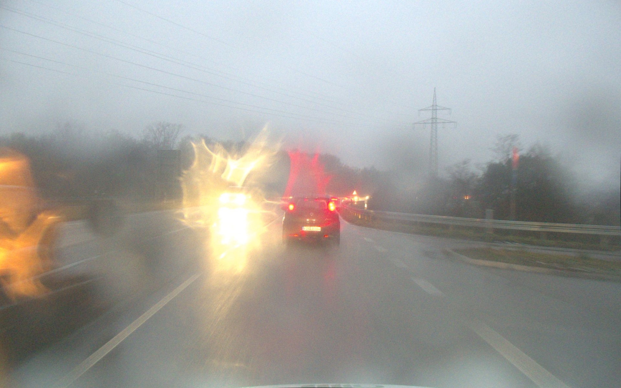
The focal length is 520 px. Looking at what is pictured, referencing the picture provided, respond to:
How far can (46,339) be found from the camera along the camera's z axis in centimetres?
495

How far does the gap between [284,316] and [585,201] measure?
1963 centimetres

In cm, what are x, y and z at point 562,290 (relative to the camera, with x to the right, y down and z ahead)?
(425, 164, 899)

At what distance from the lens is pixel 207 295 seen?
24.1 ft

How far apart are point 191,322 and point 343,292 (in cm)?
264

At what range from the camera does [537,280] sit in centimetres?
1048

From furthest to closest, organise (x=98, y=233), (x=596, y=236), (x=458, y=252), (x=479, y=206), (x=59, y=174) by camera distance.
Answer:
(x=59, y=174)
(x=479, y=206)
(x=596, y=236)
(x=458, y=252)
(x=98, y=233)

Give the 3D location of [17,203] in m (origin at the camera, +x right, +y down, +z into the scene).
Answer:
(-6.82, 0.27, 11.96)

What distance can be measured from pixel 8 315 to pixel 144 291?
8.14 ft

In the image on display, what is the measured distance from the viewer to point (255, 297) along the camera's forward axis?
24.1ft

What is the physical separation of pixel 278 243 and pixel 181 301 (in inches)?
252

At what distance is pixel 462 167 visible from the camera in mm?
28653

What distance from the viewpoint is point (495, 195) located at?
2392 centimetres

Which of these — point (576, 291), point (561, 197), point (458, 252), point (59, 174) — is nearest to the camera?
point (576, 291)

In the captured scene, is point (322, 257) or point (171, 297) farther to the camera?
point (322, 257)

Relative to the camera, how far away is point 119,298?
6819mm

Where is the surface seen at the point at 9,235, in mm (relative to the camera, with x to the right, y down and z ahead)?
(-6168, 865, 10533)

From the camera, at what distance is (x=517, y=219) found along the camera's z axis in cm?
1958

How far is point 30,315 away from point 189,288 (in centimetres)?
279

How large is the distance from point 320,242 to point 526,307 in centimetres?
690

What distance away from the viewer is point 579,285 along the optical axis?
31.2 ft

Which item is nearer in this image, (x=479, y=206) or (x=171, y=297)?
(x=171, y=297)

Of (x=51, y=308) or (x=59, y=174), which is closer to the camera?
(x=51, y=308)
